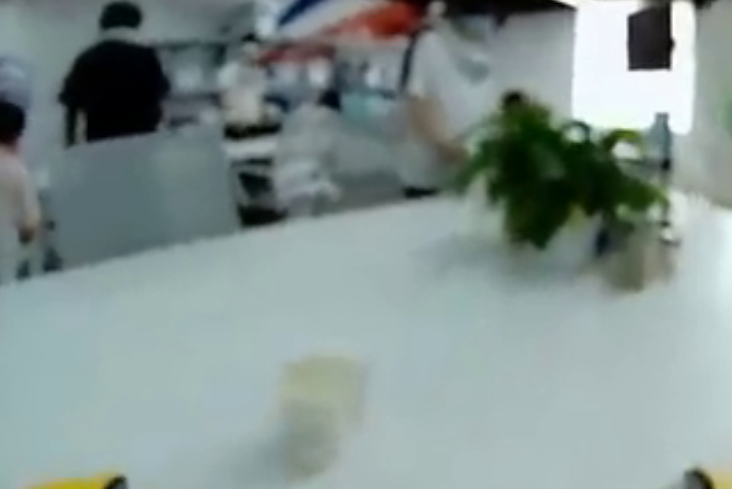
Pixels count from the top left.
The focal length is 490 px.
Q: To get the potted plant centred in the shot as soon as possible, should the camera turn right or left?
A: right
Q: To find the potted plant in a copy of this photo rotated 180 degrees, should you look on the left or right?
A: left
